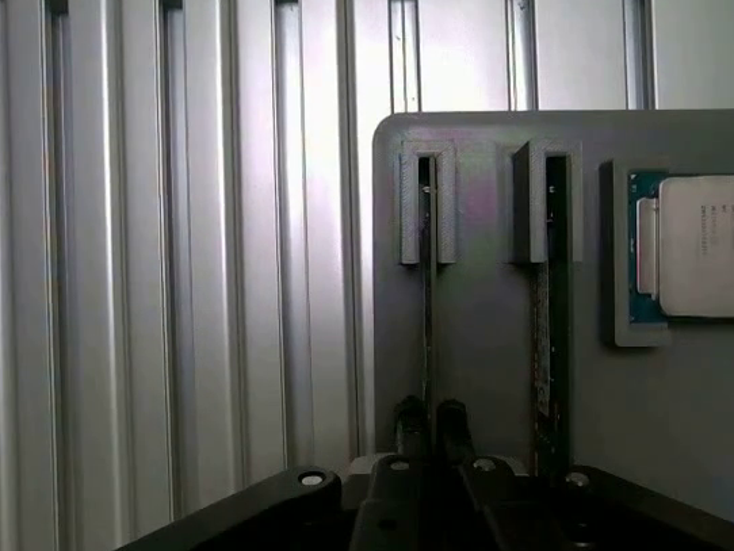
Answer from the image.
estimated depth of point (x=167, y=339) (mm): 184
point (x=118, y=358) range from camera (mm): 185
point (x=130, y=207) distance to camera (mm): 184
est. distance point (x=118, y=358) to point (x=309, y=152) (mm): 96
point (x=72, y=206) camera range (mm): 187
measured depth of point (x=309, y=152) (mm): 181
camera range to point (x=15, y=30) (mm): 185
